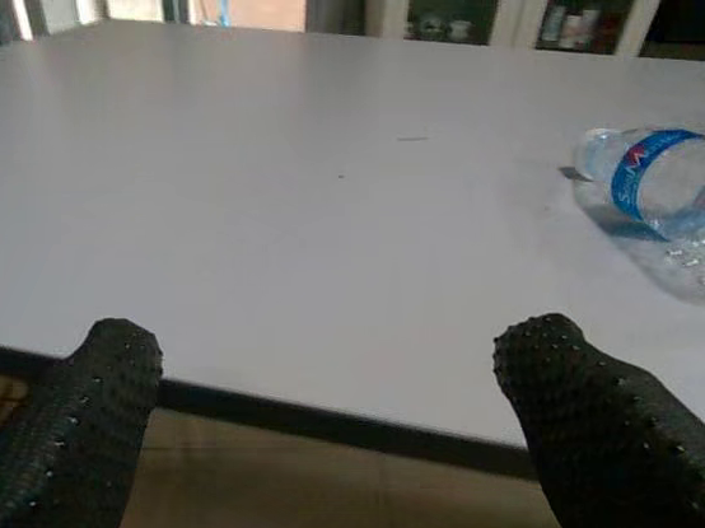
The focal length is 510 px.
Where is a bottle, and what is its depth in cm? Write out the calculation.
Location: (648, 185)
Opposite edges: (639, 129), (639, 220)
Apparent size = 220 − 129 = 91 px
Physical size ≈ 5.8 cm
Distance from the camera = focal length × physical size ÷ apparent size = 510 × 5.8 ÷ 91 = 32.5 cm
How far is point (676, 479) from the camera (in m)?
0.06
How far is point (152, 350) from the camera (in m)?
0.10
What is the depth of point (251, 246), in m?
0.30
